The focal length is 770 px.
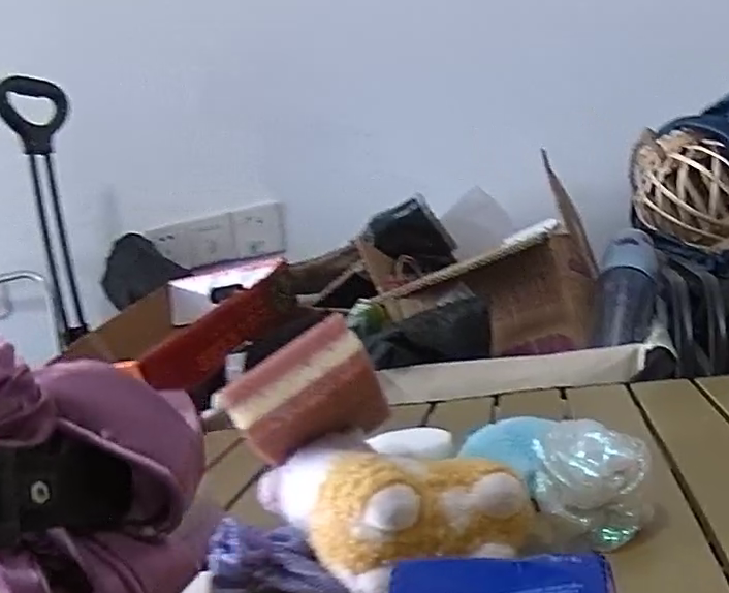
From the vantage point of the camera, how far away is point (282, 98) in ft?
4.333

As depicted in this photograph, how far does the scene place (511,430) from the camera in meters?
0.456

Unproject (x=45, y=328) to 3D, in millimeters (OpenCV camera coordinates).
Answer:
(-630, 31, 1434)

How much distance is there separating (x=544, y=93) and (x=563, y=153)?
107 mm

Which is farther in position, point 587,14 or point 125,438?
point 587,14

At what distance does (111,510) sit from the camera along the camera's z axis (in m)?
0.193

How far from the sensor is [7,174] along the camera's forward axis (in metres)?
1.436

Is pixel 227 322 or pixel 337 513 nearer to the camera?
pixel 337 513

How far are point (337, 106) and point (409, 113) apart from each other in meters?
0.124

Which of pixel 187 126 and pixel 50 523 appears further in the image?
pixel 187 126

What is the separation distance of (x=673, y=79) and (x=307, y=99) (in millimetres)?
611

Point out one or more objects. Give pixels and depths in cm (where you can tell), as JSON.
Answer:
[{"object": "crumpled clear wrapper", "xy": [594, 473]}, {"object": "yellow plush toy", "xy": [408, 515], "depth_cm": 31.1}]

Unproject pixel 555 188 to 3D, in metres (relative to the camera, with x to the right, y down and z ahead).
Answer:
(0.223, -0.136, 0.908)

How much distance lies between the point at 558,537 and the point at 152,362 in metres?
0.592

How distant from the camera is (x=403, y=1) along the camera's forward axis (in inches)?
49.82

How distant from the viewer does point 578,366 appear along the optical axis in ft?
2.375

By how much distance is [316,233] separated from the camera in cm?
132.7

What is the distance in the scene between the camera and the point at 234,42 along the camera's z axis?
4.360ft
